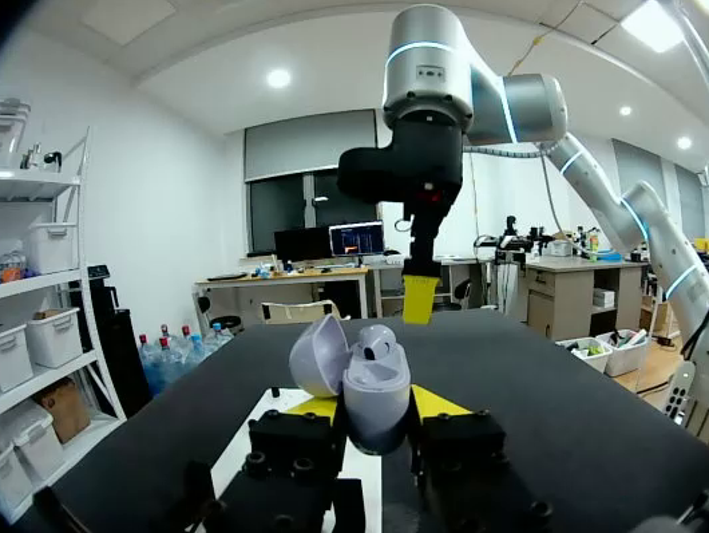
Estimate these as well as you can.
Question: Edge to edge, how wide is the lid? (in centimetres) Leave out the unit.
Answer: 2.2

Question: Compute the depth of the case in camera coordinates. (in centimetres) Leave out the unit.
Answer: 9.3

